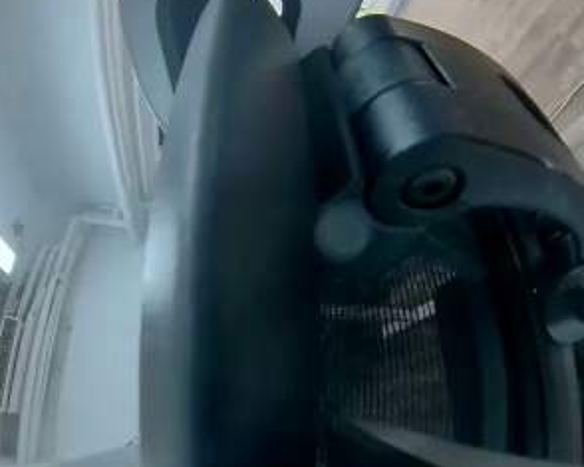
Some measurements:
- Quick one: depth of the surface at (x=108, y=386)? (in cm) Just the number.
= 280.6
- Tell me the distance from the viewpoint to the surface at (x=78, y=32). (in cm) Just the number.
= 196.7
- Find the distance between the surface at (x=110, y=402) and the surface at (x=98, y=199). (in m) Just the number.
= 2.511
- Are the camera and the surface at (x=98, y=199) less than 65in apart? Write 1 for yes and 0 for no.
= 0
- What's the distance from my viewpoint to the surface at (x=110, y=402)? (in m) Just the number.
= 2.722
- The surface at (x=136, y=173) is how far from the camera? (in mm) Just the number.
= 3263
